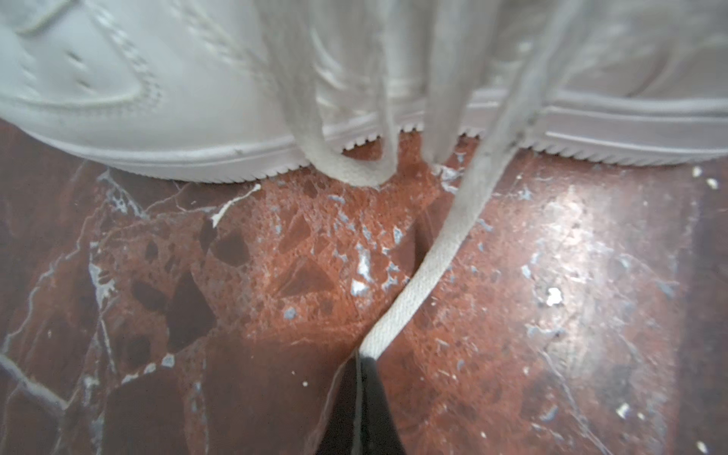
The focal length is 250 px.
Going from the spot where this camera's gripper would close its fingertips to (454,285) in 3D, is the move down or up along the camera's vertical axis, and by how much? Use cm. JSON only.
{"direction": "up", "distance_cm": 2.9}

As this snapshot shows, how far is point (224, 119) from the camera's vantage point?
7.2 cm

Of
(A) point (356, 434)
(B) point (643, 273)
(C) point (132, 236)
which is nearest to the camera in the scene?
(A) point (356, 434)

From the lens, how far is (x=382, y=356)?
10.1 cm

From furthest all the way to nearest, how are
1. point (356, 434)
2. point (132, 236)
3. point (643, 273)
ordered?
point (132, 236), point (643, 273), point (356, 434)

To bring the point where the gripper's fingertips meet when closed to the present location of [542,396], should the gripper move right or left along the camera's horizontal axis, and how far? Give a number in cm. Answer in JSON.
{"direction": "right", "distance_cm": 6.7}

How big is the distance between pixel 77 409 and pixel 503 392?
0.18 m

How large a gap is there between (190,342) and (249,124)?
0.09m

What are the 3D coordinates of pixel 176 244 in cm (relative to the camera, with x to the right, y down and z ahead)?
(-8.3, 0.8, 11.5)

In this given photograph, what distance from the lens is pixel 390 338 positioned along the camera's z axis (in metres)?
0.10

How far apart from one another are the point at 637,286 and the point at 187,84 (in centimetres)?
15.4

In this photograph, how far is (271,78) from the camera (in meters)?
0.06

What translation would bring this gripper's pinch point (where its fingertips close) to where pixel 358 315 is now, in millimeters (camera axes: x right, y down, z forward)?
(-1, -17, 9)

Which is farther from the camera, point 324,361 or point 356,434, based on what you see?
point 324,361

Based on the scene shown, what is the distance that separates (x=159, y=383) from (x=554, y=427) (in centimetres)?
16.1

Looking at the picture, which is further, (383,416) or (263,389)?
(263,389)

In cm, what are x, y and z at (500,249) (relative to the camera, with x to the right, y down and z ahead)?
(5.3, 0.8, 9.8)

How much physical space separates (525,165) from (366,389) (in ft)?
0.31

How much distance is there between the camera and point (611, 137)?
0.248 feet

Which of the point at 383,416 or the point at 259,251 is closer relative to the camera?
the point at 383,416

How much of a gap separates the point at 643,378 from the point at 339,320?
0.11 meters

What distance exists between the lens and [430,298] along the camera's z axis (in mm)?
100

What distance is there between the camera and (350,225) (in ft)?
0.35

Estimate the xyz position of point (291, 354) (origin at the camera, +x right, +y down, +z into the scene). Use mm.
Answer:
(-30, 50, 106)

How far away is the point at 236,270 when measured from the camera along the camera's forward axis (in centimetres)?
11.1

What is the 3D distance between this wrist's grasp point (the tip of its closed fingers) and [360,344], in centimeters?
1.1

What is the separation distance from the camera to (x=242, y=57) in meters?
0.06
